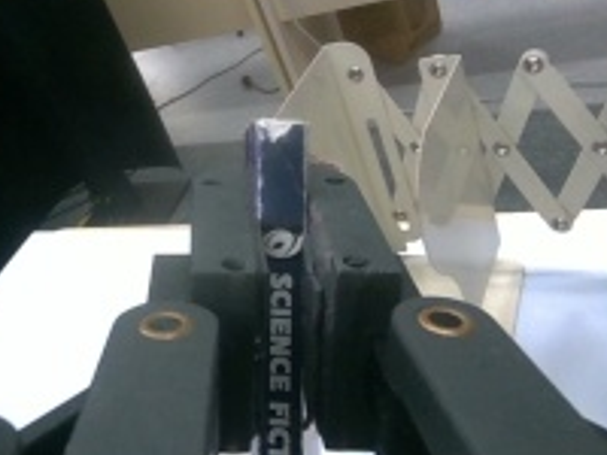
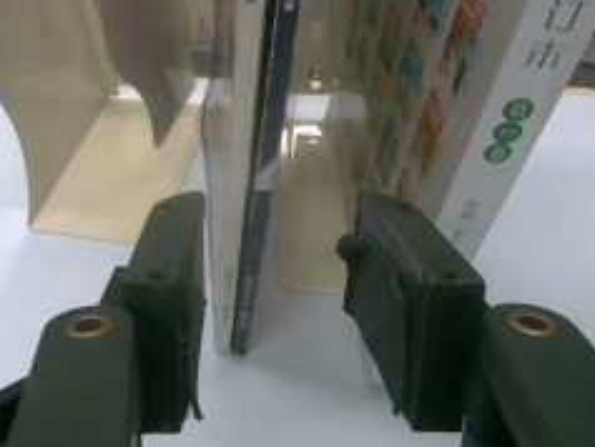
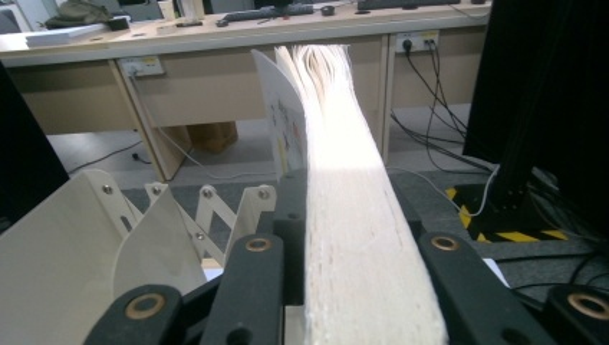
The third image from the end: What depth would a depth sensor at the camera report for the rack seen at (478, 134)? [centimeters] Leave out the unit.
38.6
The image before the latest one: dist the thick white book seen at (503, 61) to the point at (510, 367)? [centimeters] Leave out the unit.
8.9
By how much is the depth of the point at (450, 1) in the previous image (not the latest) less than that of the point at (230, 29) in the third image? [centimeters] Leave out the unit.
112.4
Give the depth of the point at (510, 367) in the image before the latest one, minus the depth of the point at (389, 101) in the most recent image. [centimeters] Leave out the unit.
-140.7
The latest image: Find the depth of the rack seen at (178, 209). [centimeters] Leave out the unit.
27.8
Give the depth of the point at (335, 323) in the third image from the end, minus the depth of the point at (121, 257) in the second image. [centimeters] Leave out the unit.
-23.1
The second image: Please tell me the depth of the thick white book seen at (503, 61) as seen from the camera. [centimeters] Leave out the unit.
13.2
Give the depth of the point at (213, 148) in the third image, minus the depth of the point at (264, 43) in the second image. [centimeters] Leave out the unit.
177.2
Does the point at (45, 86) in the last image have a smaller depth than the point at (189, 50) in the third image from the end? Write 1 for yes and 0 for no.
1
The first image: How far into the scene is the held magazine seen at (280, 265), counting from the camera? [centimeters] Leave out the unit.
8.9
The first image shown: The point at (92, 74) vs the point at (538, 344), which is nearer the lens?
point at (538, 344)
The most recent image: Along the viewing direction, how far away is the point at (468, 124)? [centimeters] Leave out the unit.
128.0
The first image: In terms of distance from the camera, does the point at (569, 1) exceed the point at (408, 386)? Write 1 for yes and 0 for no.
1
